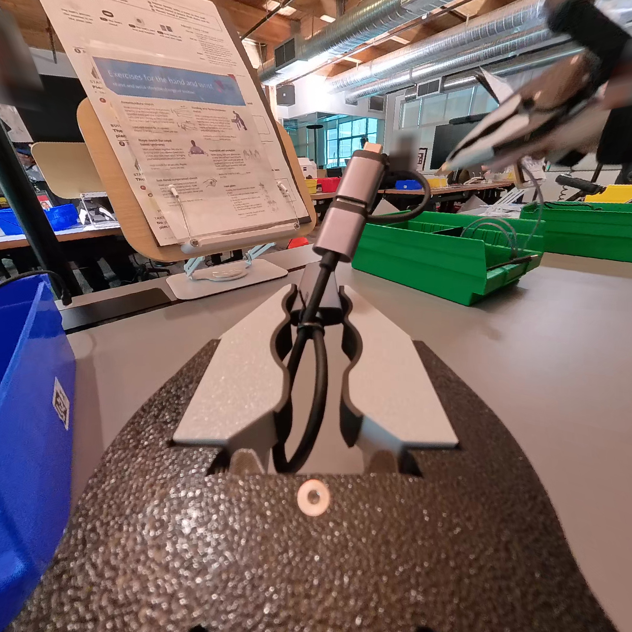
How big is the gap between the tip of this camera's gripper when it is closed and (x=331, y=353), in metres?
0.173

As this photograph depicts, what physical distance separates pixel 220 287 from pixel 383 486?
50.1 cm

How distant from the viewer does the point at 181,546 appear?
44 mm

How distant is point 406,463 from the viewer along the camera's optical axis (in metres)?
0.063

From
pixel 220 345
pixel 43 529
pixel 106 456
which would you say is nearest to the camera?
pixel 106 456

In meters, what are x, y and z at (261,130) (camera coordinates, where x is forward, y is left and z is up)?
(0.501, 0.102, 0.350)

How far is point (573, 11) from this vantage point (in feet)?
0.801

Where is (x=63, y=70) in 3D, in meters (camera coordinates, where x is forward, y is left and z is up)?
(4.835, 4.612, 4.480)

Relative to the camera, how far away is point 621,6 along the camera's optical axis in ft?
11.333

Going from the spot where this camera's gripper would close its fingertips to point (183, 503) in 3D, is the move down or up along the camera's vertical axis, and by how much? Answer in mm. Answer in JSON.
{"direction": "down", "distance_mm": 49}

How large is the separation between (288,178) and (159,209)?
25.1cm

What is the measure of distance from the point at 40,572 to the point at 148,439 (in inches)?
4.97

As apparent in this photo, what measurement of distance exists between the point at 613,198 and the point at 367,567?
1739 mm

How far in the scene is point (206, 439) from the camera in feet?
0.209

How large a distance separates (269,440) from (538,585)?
0.056 m

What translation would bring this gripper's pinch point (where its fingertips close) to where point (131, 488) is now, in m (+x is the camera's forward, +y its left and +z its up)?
(-0.098, 0.038, -0.050)

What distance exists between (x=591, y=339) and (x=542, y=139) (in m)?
0.254

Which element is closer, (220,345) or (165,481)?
(165,481)

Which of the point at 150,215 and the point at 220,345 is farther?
the point at 150,215

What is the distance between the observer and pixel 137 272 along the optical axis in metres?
2.326

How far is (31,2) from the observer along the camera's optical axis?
3.812 meters

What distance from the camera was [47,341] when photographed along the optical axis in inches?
8.65

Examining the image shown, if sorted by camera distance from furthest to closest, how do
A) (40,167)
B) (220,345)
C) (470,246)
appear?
(40,167) → (470,246) → (220,345)

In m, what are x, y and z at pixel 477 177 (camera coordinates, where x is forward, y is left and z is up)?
(4.112, -2.499, 2.152)

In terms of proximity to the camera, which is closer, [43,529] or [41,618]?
[41,618]

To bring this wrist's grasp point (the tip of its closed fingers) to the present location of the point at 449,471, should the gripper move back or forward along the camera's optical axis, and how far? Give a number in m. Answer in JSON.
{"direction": "back", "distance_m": 0.095}

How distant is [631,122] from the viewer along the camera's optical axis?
0.286 metres
